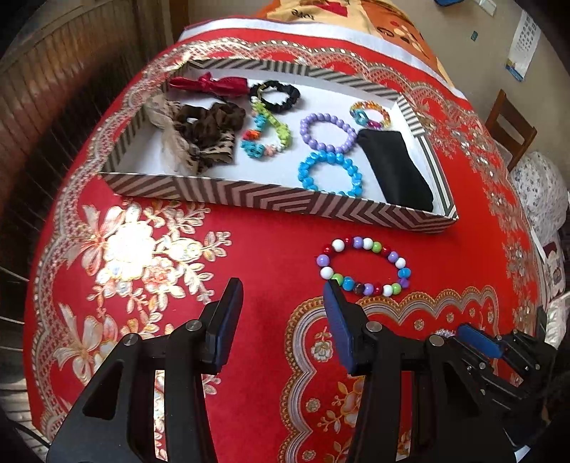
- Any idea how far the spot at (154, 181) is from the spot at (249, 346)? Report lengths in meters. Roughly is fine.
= 0.14
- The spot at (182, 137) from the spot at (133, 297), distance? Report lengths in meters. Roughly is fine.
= 0.14
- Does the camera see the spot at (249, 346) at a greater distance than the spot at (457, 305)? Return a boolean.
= False
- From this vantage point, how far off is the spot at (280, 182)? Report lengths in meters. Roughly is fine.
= 0.19
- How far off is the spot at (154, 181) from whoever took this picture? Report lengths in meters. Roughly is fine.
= 0.14
